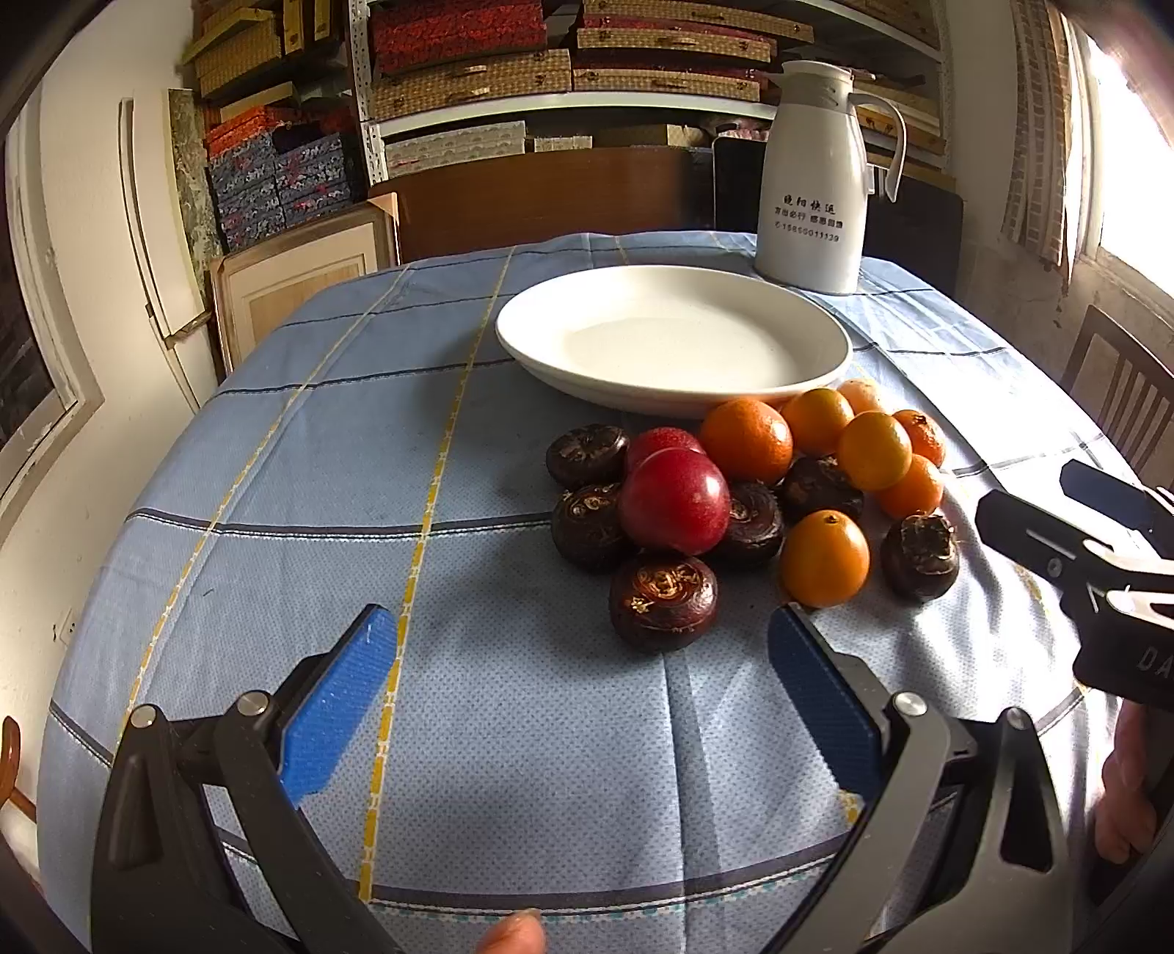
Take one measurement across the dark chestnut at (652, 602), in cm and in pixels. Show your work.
Actual size ≈ 3.8 cm
Edges: (610, 602), (716, 602)
Apparent size = 716 - 610 = 106 px
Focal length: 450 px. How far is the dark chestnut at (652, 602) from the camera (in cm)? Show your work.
Depth = focal length · actual size / apparent size = 450 · 3.8 / 106 = 16.1 cm
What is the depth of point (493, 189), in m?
1.01
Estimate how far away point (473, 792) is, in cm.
12.0
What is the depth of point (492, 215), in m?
1.05
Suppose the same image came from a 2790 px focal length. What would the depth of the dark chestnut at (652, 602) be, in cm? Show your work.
Depth = focal length · actual size / apparent size = 2790 · 3.8 / 106 = 100.0 cm
